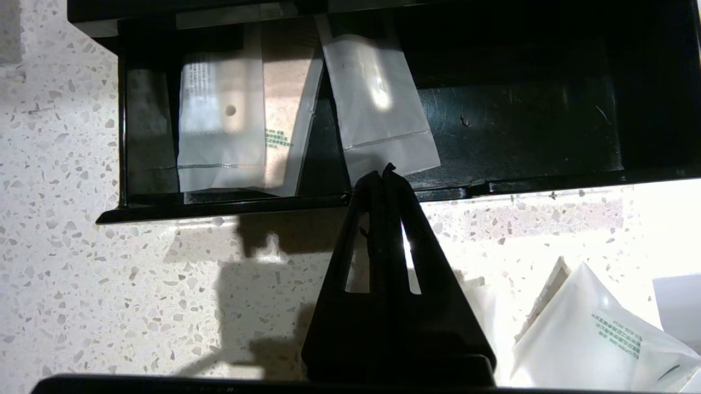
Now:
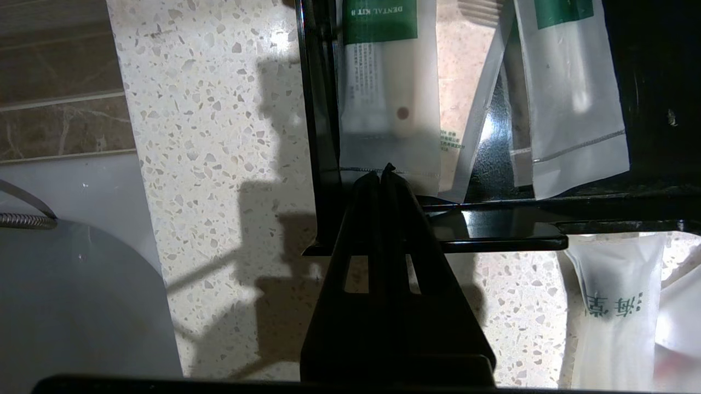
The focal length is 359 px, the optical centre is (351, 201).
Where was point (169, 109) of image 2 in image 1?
[35, 179]
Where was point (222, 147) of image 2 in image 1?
[85, 215]
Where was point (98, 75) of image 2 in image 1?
hidden
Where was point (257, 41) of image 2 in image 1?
hidden
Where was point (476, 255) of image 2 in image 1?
hidden
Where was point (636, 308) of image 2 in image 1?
hidden
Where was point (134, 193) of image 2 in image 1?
hidden
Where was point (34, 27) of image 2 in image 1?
out of view
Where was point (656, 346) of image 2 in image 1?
out of view
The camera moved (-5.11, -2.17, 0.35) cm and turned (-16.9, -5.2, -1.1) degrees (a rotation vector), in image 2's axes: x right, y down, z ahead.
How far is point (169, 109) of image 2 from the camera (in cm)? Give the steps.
In image 1: (35, 179)
Lens distortion: small
With the camera's turn undone = (35, 179) rotated by (16.9, 5.2, 1.1) degrees = (73, 67)
Shift in x = 73 - 169 = -96 px
Pixels from centre = 73 - 351 = -278 px
Depth = (focal length × move right - pixels from centre × move ahead) / shift = (359 × (-5.11) - (-278) × 0.35) / (-96) = (-1834.49 - (-97.3)) / (-96) = -1737.19 / (-96) = 18.1 cm
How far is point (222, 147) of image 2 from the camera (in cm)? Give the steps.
In image 1: (85, 215)
Lens distortion: small
With the camera's turn undone = (85, 215) rotated by (16.9, 5.2, 1.1) degrees = (125, 105)
Shift in x = 125 - 222 = -97 px
Pixels from centre = 125 - 351 = -226 px
Depth = (focal length × move right - pixels from centre × move ahead) / shift = (359 × (-5.11) - (-226) × 0.35) / (-97) = (-1834.49 - (-79.1)) / (-97) = -1755.39 / (-97) = 18.1 cm
